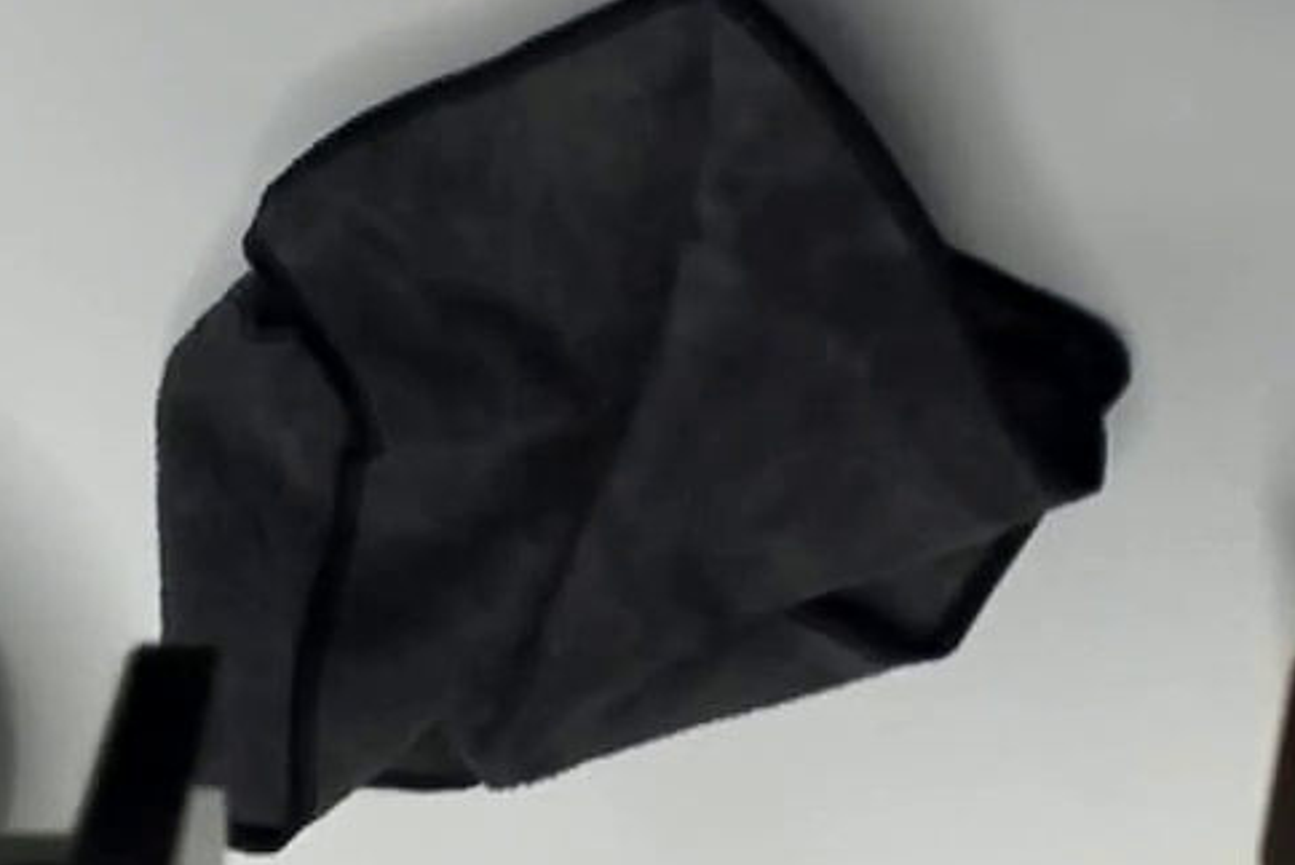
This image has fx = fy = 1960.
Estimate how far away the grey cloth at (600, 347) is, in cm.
42.0
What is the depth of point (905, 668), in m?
0.430
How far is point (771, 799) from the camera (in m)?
0.442
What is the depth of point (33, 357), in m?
0.470
